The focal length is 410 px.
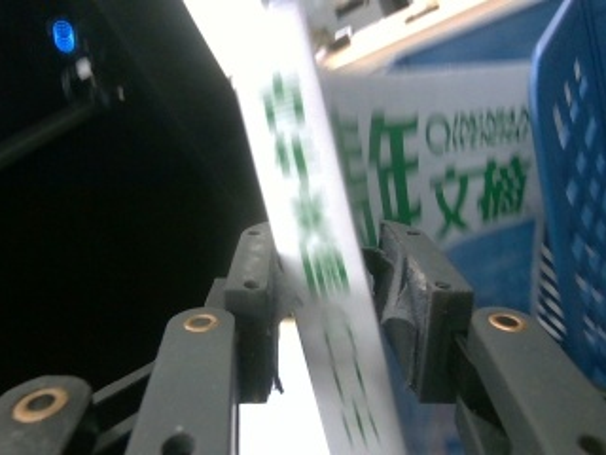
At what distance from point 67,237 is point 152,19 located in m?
0.729

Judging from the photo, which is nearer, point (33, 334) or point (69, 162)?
point (33, 334)

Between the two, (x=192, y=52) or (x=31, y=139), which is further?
(x=192, y=52)

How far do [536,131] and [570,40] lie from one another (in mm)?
54

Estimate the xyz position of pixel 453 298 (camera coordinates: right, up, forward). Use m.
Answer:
(0.028, -0.013, 0.076)

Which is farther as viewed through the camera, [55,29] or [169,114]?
[169,114]

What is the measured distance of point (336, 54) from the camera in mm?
1678

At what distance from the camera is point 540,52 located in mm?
130

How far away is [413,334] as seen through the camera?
3.22 inches

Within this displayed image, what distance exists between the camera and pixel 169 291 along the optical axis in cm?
145.5

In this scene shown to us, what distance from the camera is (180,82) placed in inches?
53.73

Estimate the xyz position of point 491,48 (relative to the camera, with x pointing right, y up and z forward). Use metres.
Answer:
(0.088, 0.084, 0.194)

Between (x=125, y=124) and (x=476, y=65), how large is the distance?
1.409 metres

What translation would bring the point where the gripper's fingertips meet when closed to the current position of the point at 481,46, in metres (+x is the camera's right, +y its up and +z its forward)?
(0.079, 0.094, 0.083)

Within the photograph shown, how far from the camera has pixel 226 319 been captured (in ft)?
0.239

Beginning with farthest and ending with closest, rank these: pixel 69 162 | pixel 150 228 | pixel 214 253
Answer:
pixel 214 253, pixel 150 228, pixel 69 162

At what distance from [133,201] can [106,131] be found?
24.6 centimetres

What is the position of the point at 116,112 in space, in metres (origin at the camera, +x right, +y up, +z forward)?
(-0.631, 0.388, 1.368)

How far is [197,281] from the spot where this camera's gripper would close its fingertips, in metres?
1.495

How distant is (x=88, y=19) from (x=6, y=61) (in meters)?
0.276

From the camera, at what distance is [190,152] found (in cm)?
148.5

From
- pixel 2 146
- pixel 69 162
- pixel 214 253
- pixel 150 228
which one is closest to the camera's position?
pixel 2 146

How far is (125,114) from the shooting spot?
4.556 ft

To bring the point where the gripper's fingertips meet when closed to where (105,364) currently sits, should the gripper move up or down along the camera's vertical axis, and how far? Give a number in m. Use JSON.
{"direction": "down", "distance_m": 0.423}

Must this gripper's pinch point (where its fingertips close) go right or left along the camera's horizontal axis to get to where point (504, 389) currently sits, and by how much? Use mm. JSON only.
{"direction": "right", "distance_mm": 23}

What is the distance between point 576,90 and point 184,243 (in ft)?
4.806

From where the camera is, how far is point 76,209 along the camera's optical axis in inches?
49.37
